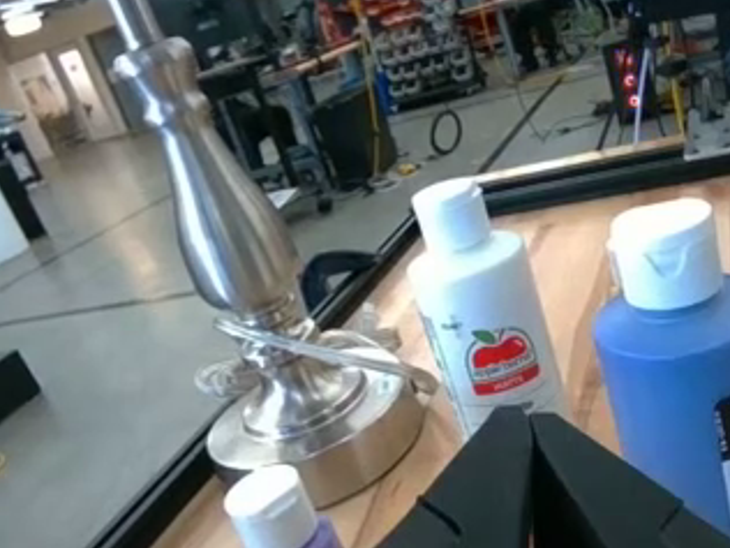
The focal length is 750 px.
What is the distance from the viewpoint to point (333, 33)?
14.438ft

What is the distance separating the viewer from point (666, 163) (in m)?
0.687

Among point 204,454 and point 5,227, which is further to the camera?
point 5,227

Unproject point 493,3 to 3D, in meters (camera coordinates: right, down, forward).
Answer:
(0.739, -1.537, 4.273)

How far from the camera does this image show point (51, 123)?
504.2 centimetres

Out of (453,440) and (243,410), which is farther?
(243,410)

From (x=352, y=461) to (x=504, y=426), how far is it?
30.4cm

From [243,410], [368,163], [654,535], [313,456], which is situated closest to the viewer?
[654,535]

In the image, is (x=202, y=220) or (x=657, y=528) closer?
(x=657, y=528)

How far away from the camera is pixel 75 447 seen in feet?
7.716

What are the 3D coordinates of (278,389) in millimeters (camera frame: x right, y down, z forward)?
(-47, 65, 428)

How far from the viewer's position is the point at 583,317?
0.516 m

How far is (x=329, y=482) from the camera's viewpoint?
0.389 m

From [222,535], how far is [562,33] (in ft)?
14.293

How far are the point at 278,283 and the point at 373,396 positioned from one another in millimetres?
81

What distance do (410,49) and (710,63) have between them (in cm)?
394.7

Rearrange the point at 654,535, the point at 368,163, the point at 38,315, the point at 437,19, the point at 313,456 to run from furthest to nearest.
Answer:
the point at 437,19, the point at 368,163, the point at 38,315, the point at 313,456, the point at 654,535

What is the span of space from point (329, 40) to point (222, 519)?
164.53 inches

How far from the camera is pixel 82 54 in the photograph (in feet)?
16.499

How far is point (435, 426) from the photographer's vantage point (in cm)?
42.6

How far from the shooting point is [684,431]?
0.202 metres

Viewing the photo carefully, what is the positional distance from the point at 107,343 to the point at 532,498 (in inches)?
120.77

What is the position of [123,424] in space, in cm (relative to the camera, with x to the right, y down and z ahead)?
(-72.8, 46.2, 237.1)
